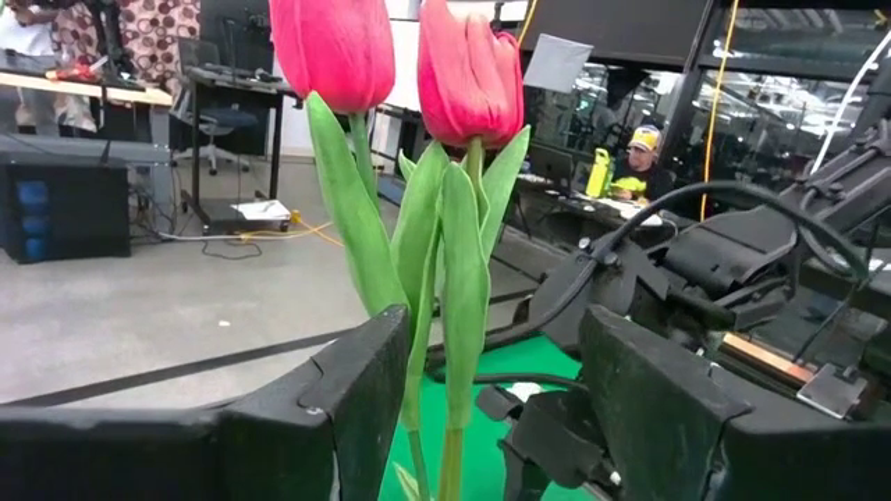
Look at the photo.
What is the forward (approach-axis) distance from the jaw tips to the green stem near 364,171?
A: 0.02 metres
B: 0.04 metres
B: 0.04 metres
How far vertically does the green stem near 364,171 sit from the gripper's forward line, in the gripper's own frame?
A: up 0.03 metres
B: down 0.03 metres
A: up 0.03 metres
In the direction the gripper is pointing, how far off is the broad green leaf near 351,206?
A: 0.01 metres
B: 0.03 metres
B: 0.03 metres
What left-right and up-down translation of the end effector aligns it with the pink tulip near 332,36, leaving depth alone?
A: left 0.04 metres and down 0.07 metres
B: right 0.04 metres and up 0.07 metres
C: right 0.04 metres and down 0.07 metres
D: left 0.04 metres and up 0.07 metres
D: left 0.04 metres and up 0.07 metres
What distance along the pointing axis separates the jaws from the pink tulip near 332,36?
A: 0.03 metres
B: 0.05 metres
A: 0.03 metres
Does pointing the jaws straight at the broad green leaf near 351,206 require an upward or a downward shift in the gripper camera image?
A: up
B: down
A: up
In which direction and by how much should the end effector translate sideways to align with the broad green leaf near 351,206?
A: left 0.04 metres
B: right 0.04 metres
A: left 0.04 metres
Does the end effector need a leftward or rightward shift to align with the green stem near 364,171?
A: right
B: left
B: left
